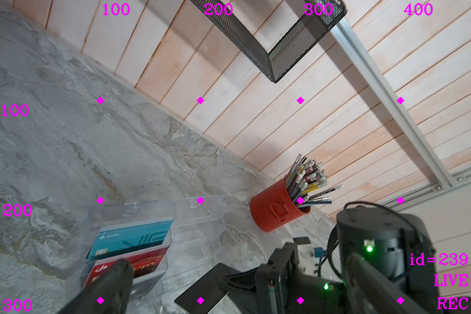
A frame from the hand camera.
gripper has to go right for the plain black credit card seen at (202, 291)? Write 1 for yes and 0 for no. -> 0
